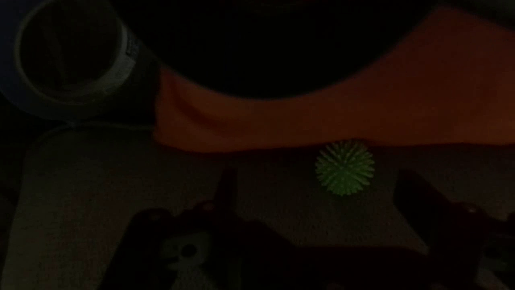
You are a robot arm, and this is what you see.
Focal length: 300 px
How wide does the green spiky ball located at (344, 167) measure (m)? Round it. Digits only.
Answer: 0.04
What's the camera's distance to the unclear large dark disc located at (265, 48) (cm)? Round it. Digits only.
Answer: 9
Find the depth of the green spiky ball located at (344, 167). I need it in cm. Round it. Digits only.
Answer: 19
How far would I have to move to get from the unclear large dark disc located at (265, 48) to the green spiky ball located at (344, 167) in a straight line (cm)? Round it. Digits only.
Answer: 13
